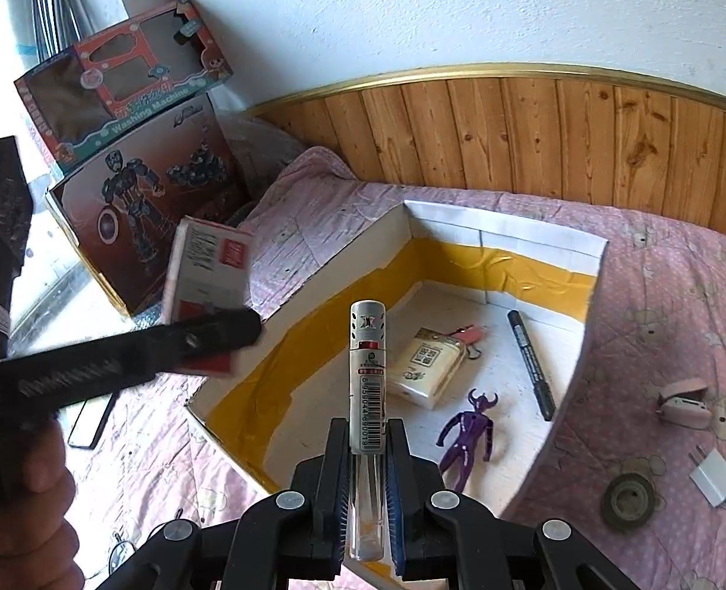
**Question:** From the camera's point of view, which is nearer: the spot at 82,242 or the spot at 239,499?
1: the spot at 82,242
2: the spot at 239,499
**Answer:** 2: the spot at 239,499

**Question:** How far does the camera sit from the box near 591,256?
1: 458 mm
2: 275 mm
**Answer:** 2: 275 mm

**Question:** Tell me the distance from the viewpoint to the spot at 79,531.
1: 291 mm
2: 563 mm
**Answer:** 1: 291 mm

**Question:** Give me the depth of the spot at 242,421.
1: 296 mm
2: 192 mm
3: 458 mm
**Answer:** 1: 296 mm

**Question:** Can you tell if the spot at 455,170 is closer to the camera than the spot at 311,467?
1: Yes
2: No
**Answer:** 2: No

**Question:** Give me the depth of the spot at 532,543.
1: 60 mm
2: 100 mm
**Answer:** 1: 60 mm

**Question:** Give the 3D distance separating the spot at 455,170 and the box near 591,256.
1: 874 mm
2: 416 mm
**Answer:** 2: 416 mm

